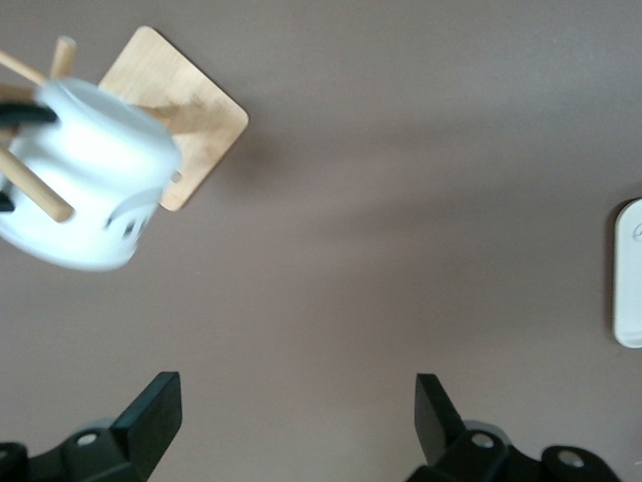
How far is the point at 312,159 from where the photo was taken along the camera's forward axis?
1.662 feet

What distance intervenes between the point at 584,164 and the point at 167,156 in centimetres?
51.3

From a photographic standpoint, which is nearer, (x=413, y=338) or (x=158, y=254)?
(x=158, y=254)

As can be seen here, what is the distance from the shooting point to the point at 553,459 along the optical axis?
0.097 metres

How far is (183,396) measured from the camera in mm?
593

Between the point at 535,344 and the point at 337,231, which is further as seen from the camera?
the point at 535,344

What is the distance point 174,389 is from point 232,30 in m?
0.447

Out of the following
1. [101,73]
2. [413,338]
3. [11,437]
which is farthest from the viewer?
[11,437]

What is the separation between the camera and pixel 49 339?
568mm

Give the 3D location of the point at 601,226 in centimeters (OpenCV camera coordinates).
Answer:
(38.0, -2.0, 53.1)

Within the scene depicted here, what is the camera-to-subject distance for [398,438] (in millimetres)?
616

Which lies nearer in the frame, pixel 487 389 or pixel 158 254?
pixel 158 254

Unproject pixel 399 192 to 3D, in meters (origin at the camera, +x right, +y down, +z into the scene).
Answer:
(0.103, -0.063, 0.518)

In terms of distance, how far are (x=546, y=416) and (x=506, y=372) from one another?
108mm

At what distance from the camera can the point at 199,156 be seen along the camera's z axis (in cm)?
49.6

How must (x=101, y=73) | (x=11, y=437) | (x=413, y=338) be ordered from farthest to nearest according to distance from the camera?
1. (x=11, y=437)
2. (x=413, y=338)
3. (x=101, y=73)

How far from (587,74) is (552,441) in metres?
0.542

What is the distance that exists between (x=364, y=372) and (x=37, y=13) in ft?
2.021

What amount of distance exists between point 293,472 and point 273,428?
0.295 feet

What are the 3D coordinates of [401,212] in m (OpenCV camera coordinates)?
(0.107, -0.037, 0.525)

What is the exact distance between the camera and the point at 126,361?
0.578 meters

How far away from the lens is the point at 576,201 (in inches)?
20.56

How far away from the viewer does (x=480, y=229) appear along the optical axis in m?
0.531
